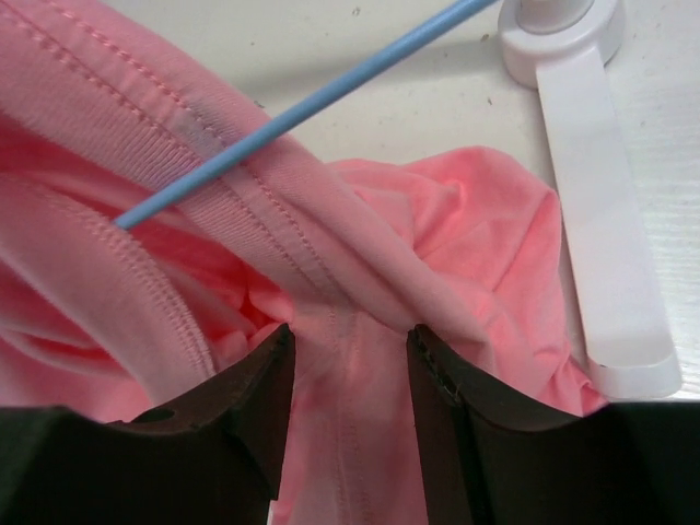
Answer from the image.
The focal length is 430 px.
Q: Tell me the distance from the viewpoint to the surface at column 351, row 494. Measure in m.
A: Around 0.138m.
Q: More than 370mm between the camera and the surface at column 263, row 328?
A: no
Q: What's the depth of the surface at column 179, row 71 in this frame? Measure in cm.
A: Depth: 9.2cm.
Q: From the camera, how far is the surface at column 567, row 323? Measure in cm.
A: Its depth is about 18.8cm.
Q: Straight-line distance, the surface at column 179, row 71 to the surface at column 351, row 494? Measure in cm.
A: About 13.0cm, straight-line.
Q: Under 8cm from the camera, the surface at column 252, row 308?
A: no
